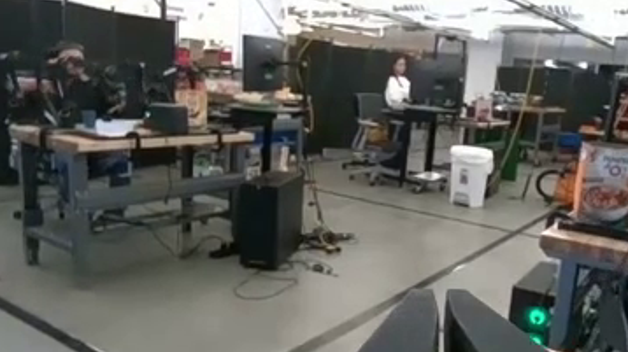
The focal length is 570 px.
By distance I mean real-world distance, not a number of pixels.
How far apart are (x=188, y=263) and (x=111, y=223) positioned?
0.592m

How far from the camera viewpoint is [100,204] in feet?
11.631

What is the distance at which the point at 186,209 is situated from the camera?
4048mm

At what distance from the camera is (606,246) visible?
1.637 m

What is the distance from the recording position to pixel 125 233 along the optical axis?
14.230 ft

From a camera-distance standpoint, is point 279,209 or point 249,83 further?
point 249,83

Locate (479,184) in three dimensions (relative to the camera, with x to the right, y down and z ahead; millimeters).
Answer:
(1707, 88, 5686)

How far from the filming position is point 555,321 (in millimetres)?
1902

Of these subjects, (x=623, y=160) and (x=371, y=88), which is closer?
(x=623, y=160)

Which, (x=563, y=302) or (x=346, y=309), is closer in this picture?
(x=563, y=302)

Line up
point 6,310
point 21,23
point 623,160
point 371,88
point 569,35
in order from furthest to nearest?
point 371,88, point 569,35, point 21,23, point 6,310, point 623,160

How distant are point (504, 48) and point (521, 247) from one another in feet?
7.358

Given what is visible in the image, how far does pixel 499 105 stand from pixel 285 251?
9.889 ft

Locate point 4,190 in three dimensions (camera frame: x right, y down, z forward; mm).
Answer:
(-2788, 144, 5583)

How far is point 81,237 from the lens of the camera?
3.529 metres

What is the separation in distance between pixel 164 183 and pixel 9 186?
2.331 m

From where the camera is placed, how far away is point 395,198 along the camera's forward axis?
5.817 meters

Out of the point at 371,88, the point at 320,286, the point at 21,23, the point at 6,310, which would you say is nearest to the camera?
the point at 6,310

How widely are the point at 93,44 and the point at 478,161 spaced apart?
141.45 inches

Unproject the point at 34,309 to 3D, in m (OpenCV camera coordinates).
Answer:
(-1.431, 0.697, 3.103)

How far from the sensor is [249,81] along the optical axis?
484.1 centimetres

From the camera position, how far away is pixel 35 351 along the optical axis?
2669mm

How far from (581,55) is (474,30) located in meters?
1.100
